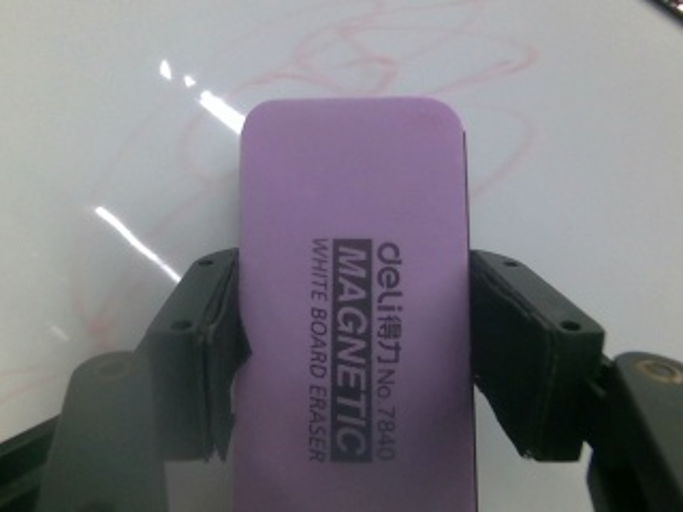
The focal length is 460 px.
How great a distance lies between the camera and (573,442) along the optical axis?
0.239 feet

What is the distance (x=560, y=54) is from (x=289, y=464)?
5.15 inches

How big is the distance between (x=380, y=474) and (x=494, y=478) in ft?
0.169

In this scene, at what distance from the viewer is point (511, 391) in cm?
7.8

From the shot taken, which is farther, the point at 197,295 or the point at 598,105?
the point at 598,105

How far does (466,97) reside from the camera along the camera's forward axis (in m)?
0.133

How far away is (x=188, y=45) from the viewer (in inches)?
5.18

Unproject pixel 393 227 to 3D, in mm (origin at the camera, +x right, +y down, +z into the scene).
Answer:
(10, -5, 87)

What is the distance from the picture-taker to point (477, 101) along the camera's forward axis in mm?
133

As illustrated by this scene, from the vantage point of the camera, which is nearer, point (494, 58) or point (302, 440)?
point (302, 440)

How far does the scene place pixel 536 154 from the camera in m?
0.132

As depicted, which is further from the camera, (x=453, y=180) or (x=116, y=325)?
(x=116, y=325)

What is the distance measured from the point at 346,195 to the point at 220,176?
5.4cm

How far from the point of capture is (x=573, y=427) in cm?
7.2

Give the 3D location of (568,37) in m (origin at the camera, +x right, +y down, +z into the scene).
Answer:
(0.065, -0.063, 0.137)

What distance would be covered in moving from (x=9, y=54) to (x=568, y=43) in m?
0.163

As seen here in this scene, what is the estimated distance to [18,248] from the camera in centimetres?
12.2

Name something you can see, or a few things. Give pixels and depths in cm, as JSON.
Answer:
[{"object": "eraser", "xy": [355, 297], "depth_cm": 8.6}]
